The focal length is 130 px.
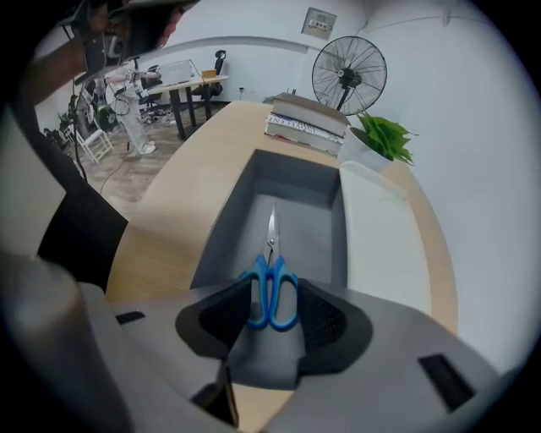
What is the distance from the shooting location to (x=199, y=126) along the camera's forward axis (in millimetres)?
1521

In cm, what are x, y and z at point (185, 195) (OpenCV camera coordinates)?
(-12.9, -3.2, 16.6)

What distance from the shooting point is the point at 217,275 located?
119 mm

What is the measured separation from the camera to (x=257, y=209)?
177 millimetres

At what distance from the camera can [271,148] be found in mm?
260

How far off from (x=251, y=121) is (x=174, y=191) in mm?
309

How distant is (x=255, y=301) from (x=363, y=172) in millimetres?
217

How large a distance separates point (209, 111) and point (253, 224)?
1914 mm

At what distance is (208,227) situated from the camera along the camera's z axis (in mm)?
150

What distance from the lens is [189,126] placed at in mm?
1505

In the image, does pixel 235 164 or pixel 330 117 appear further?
pixel 330 117

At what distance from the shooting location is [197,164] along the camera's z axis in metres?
0.20

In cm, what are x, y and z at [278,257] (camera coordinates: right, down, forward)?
(0.6, 4.5, 13.8)

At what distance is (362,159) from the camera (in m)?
0.19

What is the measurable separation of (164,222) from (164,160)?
63.86 inches

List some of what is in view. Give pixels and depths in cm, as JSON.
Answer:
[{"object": "open grey box", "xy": [303, 216], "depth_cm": 18.0}]

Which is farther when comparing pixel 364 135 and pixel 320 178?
pixel 364 135

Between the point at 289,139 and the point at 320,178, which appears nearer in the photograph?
the point at 320,178
